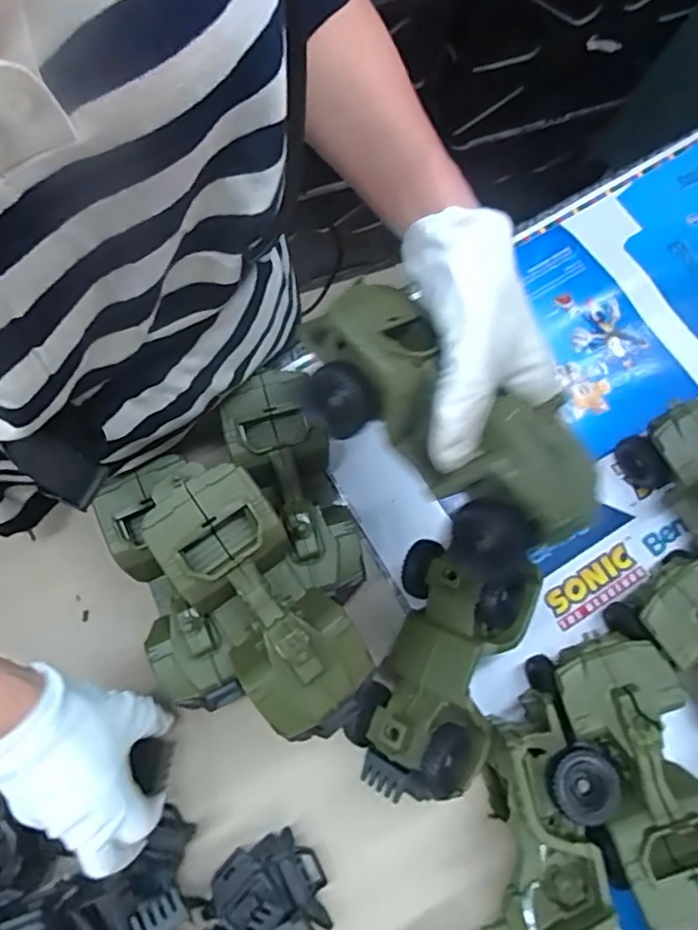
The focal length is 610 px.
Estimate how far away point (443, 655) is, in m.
0.40
